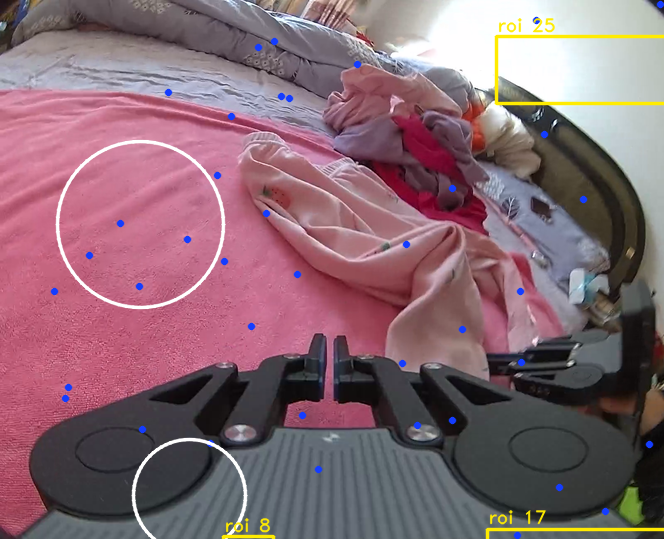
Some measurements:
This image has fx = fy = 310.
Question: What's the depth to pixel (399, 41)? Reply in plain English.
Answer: Pixel (399, 41) is at a depth of 69.4 inches.

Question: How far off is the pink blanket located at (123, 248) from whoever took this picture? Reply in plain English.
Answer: Seen from the camera, the pink blanket located at (123, 248) lies at a depth of 7.1 inches.

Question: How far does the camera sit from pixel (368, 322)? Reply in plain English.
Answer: Along the camera's viewing axis, pixel (368, 322) is 10.0 inches out.

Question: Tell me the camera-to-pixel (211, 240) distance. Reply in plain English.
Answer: Pixel (211, 240) appears at a camera distance of 9.1 inches.

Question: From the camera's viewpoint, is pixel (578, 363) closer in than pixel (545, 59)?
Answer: Yes

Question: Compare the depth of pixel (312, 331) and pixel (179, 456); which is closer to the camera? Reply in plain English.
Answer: Between pixel (312, 331) and pixel (179, 456), the one closer to the camera is pixel (179, 456).

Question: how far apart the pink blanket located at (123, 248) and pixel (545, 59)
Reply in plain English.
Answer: The vector from the pink blanket located at (123, 248) to pixel (545, 59) has a length of 72.7 inches.

